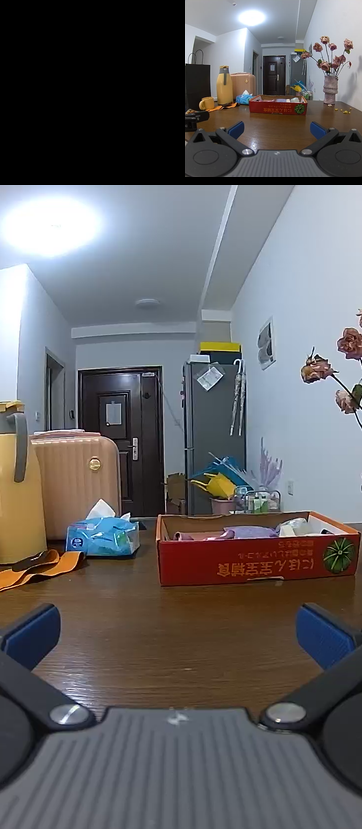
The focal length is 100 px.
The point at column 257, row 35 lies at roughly 12 feet from the camera.
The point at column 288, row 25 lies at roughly 9 feet from the camera.
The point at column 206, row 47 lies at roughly 11 feet from the camera.
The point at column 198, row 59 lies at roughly 11 feet from the camera.
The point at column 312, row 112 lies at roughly 2 feet from the camera.
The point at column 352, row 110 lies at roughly 2 feet from the camera.
